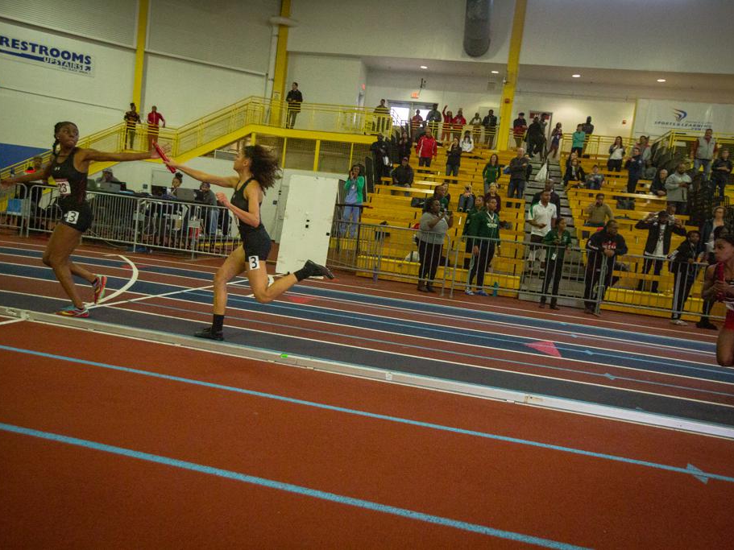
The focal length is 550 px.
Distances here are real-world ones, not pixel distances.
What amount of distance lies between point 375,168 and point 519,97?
1187 cm

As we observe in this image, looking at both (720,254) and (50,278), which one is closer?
(720,254)

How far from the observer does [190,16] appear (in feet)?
84.2

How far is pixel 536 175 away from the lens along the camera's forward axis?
69.5 ft

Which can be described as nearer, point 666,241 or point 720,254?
point 720,254

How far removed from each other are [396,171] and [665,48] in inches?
551

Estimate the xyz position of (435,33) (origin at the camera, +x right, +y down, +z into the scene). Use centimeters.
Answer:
(317, -1120, 2536)

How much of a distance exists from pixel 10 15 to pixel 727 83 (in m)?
30.9

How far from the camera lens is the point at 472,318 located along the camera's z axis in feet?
32.2

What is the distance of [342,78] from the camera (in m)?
26.9

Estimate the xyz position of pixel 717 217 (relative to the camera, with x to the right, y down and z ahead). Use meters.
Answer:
(7.96, -1.32, 12.44)

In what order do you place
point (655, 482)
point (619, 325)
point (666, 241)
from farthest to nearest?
1. point (666, 241)
2. point (619, 325)
3. point (655, 482)

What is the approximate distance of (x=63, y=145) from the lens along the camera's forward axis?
5.72 m

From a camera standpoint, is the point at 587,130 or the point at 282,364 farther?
the point at 587,130

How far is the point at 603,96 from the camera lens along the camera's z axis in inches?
1074

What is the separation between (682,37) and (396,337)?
76.7ft

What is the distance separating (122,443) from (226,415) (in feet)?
2.49

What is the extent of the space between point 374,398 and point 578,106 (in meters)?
27.1

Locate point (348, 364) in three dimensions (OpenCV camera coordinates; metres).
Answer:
(-0.19, 0.90, 5.50)

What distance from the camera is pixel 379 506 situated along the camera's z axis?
114 inches

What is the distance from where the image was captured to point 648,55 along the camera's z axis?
2369cm

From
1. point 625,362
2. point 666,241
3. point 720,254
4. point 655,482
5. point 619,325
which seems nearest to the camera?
point 655,482

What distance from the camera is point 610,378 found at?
657cm
